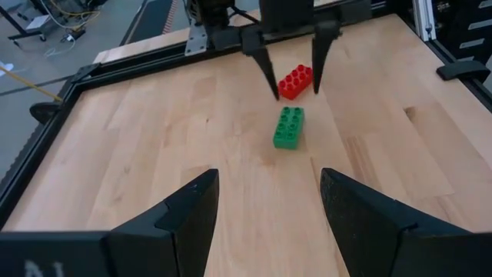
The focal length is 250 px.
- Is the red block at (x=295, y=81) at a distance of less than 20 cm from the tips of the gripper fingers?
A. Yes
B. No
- B
